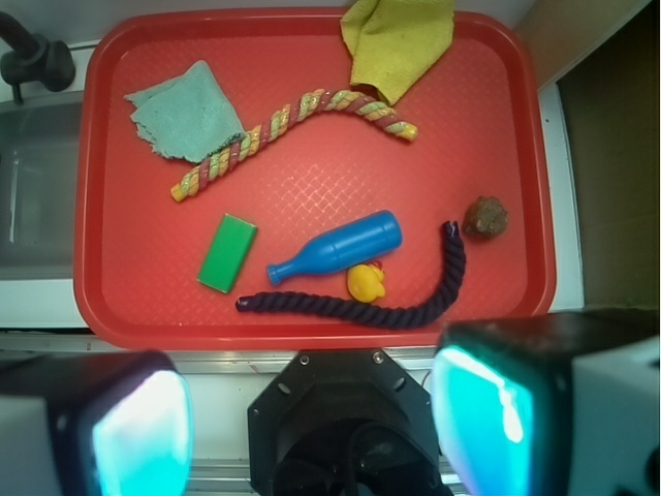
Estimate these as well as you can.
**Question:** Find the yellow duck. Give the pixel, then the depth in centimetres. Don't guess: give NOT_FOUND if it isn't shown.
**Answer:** (364, 281), 28.2 cm

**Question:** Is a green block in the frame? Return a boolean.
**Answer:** true

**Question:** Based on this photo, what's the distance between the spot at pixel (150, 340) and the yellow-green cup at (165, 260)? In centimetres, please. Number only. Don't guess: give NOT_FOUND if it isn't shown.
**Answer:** NOT_FOUND

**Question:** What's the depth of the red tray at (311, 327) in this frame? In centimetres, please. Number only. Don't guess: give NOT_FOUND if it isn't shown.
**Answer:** 28.7

